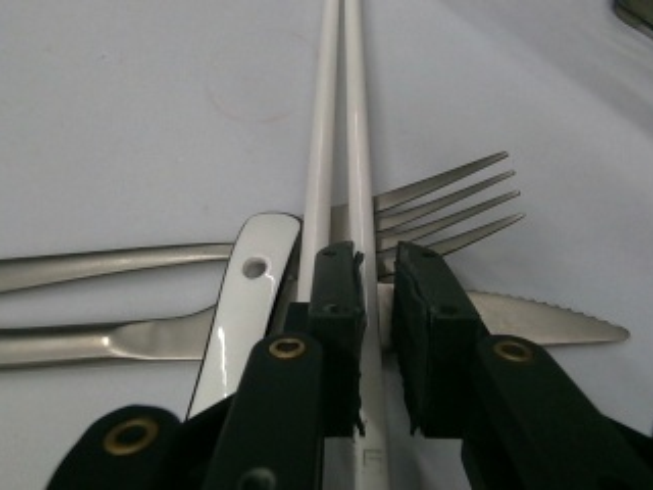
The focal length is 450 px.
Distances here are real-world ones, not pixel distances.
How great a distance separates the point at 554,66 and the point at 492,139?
0.114 feet

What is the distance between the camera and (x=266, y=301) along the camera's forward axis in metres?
0.10

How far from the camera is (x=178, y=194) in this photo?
135mm

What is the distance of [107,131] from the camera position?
0.15 meters

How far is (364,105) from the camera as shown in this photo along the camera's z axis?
14.0 centimetres

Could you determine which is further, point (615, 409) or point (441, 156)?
point (441, 156)

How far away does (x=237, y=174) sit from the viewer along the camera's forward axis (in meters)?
0.14

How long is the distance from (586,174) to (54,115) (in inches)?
6.72

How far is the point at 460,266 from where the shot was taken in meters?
0.12

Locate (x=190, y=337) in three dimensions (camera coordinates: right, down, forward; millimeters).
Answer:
(-36, 25, 118)

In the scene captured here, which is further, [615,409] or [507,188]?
[507,188]

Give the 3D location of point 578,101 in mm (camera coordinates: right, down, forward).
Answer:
(77, -44, 134)

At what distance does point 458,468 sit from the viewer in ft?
0.32

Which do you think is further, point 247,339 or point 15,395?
point 15,395

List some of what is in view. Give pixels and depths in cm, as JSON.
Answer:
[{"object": "chopsticks", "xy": [358, 123], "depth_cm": 13.7}, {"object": "fork", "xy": [437, 203], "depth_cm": 12.6}]

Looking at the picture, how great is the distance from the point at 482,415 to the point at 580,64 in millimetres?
126

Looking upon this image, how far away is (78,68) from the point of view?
0.16 metres

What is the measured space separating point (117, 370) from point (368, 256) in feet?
0.24
